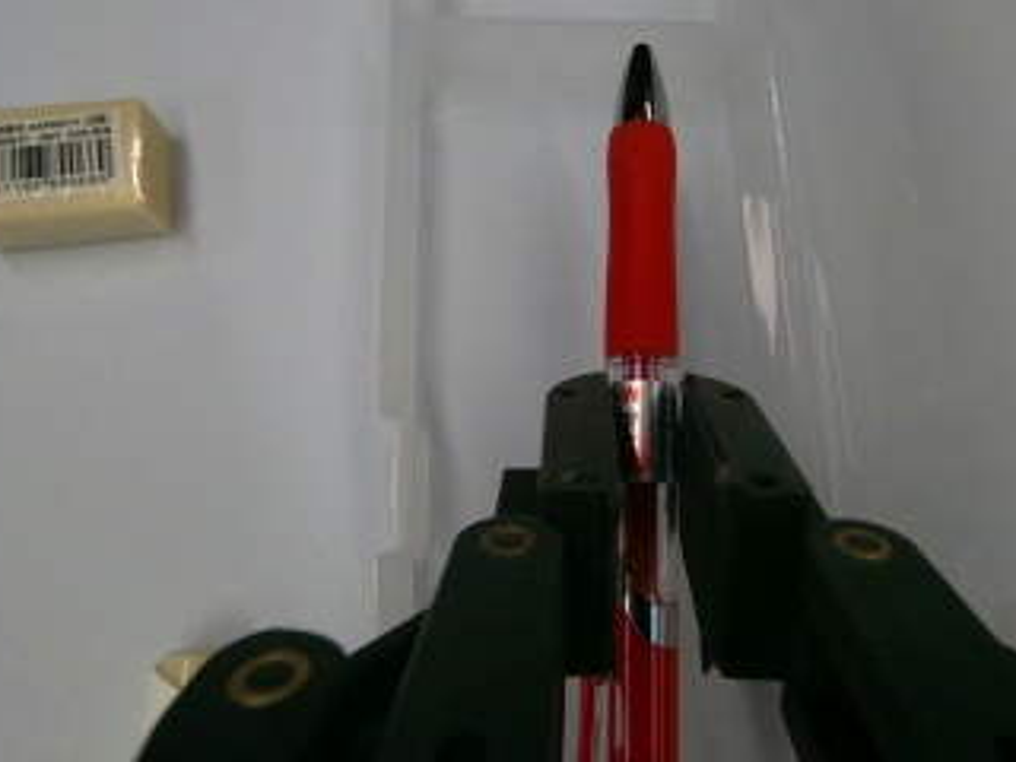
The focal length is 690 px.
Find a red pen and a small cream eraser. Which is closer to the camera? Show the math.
Red pen: pixel (627, 706), depth ~ 8.4 cm
Small cream eraser: pixel (58, 169), depth ~ 12.1 cm
Comparison: 8.4 < 12.1
Closer to the camera: red pen
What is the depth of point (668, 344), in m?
0.091
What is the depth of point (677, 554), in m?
0.089
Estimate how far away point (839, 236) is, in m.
0.144
